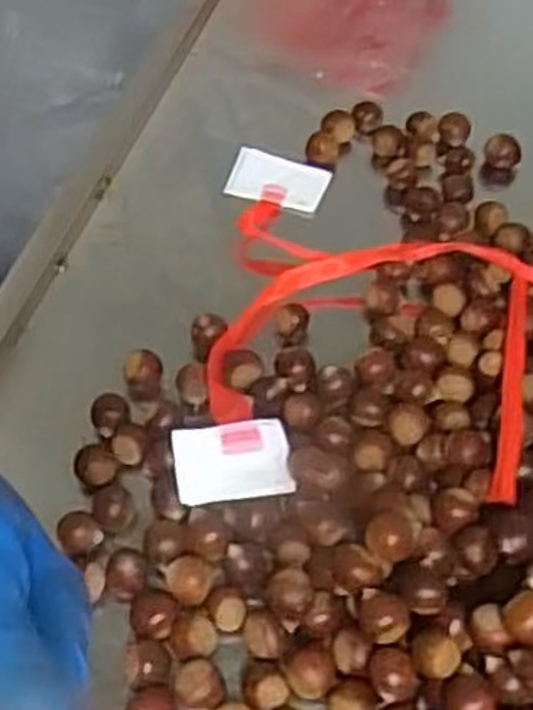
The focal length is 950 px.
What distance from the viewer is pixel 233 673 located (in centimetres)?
47.1

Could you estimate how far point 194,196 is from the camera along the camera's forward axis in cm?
62.9

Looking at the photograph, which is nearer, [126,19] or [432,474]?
[432,474]

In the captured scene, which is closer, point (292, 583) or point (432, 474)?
point (292, 583)

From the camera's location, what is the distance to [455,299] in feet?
1.836

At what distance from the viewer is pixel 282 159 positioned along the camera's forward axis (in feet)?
2.105

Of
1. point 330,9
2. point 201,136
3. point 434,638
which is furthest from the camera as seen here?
point 330,9

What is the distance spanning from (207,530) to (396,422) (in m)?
0.117

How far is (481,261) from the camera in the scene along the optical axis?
1.859 ft

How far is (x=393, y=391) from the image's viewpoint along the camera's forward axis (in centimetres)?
53.6

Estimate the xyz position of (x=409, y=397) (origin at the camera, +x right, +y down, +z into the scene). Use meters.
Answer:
(0.078, 0.023, 0.526)

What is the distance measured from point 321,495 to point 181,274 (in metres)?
0.191

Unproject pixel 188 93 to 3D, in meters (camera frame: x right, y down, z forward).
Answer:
(-0.056, -0.187, 0.659)

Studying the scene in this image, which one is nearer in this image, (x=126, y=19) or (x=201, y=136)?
(x=201, y=136)

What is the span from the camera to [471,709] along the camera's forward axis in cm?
42.2

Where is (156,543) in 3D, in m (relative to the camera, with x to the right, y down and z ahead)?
(-0.056, 0.094, 0.484)

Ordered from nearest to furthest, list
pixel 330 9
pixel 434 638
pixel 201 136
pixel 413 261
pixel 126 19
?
pixel 434 638 → pixel 413 261 → pixel 201 136 → pixel 330 9 → pixel 126 19

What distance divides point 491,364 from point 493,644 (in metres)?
0.159

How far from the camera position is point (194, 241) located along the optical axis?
616mm

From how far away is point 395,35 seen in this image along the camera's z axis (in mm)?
763

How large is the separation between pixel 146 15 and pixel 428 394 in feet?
2.558

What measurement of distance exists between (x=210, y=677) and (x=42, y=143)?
77.8 centimetres
